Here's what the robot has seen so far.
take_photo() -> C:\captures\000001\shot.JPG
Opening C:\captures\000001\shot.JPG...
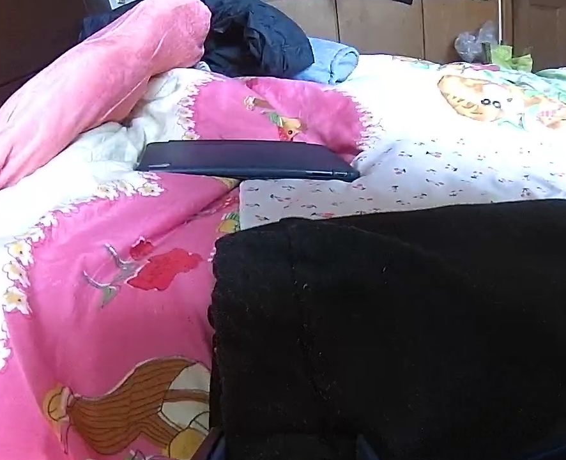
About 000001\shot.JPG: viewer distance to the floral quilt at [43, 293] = 10.1 inches.
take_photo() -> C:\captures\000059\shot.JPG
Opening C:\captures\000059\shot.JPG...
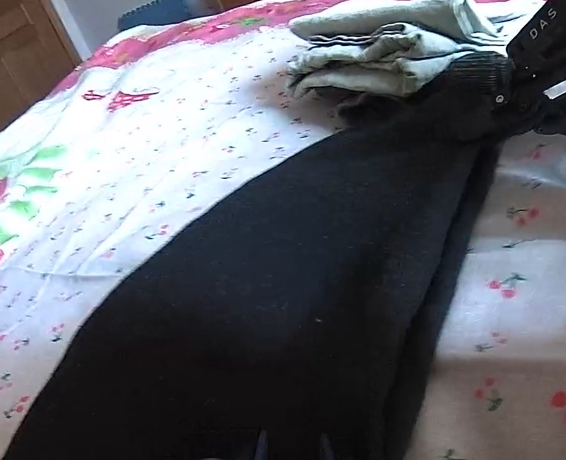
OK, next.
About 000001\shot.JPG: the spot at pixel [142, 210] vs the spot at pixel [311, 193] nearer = The spot at pixel [142, 210].
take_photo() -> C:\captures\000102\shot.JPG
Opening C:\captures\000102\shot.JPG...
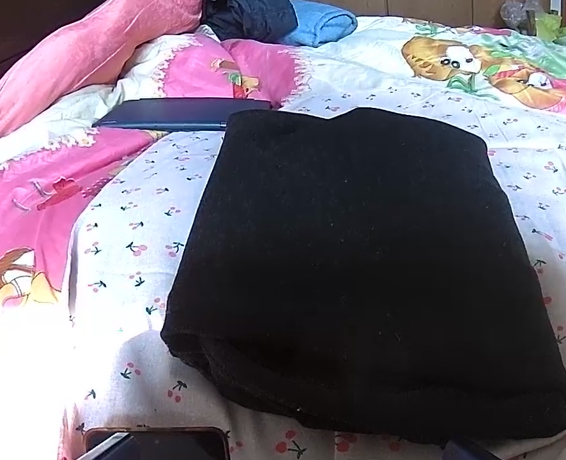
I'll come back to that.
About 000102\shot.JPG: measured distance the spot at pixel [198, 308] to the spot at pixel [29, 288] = 6.9 inches.
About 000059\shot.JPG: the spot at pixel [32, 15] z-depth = 97.4 inches.
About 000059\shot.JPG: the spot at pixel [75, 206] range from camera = 17.4 inches.
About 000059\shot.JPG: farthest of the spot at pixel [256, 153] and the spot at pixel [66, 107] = The spot at pixel [66, 107].
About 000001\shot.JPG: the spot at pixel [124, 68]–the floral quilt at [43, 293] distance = 13.4 inches.
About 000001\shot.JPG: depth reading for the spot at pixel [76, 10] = 38.1 inches.
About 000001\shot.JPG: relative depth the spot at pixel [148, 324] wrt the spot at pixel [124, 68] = -10.5 inches.
